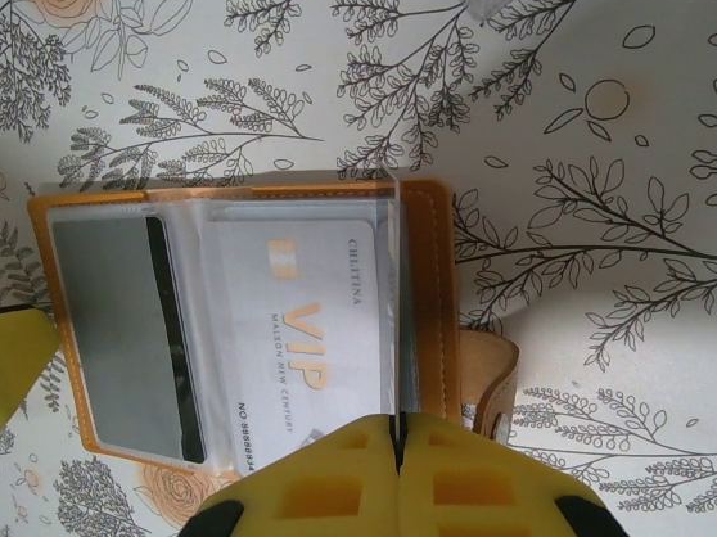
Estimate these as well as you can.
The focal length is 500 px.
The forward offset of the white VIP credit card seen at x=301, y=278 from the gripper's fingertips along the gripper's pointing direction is 5.3 cm.
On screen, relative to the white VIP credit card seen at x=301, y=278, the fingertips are lower.
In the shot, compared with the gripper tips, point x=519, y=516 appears lower.
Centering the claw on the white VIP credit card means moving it 2.6 cm left and 0.6 cm up.
